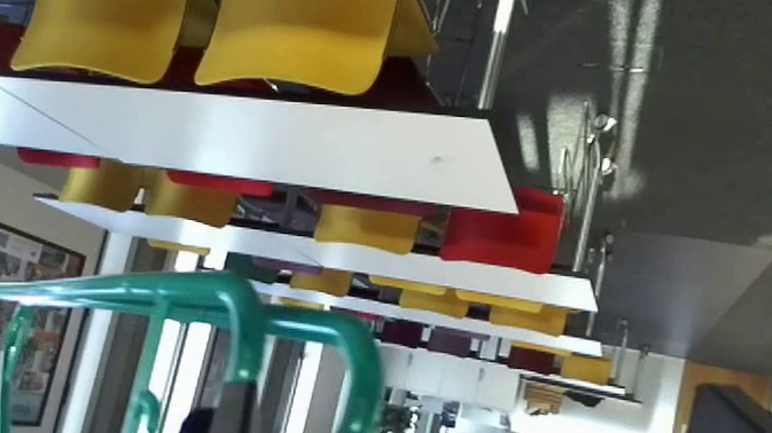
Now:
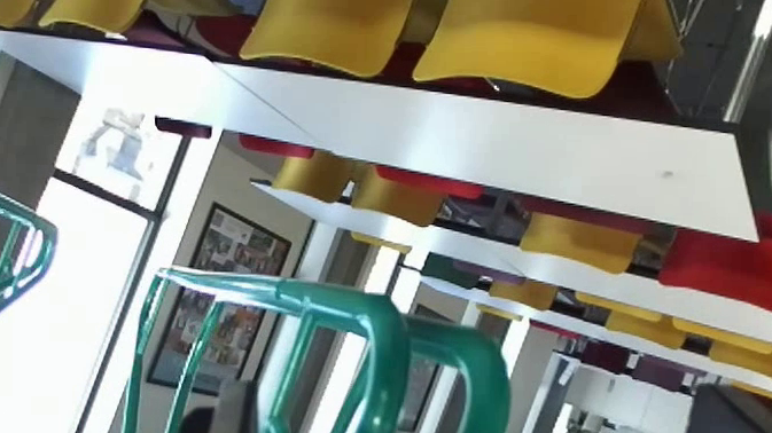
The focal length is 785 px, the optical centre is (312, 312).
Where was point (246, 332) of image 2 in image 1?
[47, 354]
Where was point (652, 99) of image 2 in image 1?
[415, 91]
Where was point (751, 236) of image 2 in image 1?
[512, 209]
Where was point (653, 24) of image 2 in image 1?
[409, 23]
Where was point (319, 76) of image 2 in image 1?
[97, 84]
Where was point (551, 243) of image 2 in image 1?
[342, 232]
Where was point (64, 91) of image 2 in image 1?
out of view
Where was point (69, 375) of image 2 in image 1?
out of view
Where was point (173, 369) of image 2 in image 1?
out of view
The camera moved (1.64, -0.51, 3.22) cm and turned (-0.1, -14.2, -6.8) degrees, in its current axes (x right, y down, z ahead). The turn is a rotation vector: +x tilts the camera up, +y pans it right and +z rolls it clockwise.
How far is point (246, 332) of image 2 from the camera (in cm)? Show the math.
Same point in image 1: (47, 354)
Lens distortion: small
Corrected for the turn = (47, 354) rotated by (0.1, 14.2, 6.8) degrees = (248, 332)
Disparity in x = 248 - 246 = 2 px, too small to triangulate
Estimated depth ≈ 592.7 cm
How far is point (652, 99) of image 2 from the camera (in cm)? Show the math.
Same point in image 1: (415, 91)
Lens distortion: small
Corrected for the turn = (415, 91) rotated by (0.1, 14.2, 6.8) degrees = (652, 101)
Disparity in y = 101 - 99 = 2 px, too small to triangulate
Estimated depth ≈ 210.9 cm
